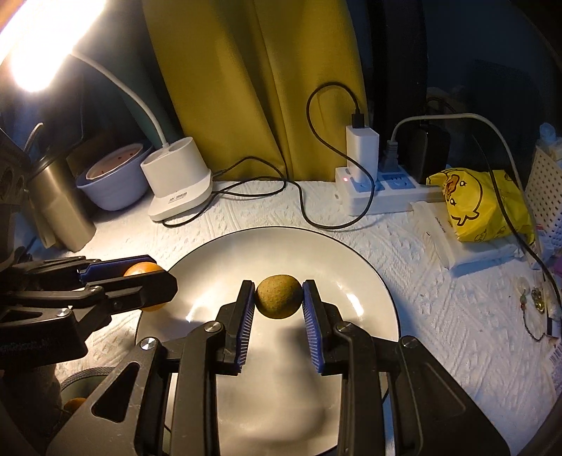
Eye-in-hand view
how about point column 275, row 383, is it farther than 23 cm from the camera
No
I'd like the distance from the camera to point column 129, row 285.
9.4 cm
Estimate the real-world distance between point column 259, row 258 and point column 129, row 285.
11.0 cm
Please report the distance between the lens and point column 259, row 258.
18.3 cm
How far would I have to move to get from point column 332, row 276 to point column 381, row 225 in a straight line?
9.3 cm
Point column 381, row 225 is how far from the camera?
20.9 cm
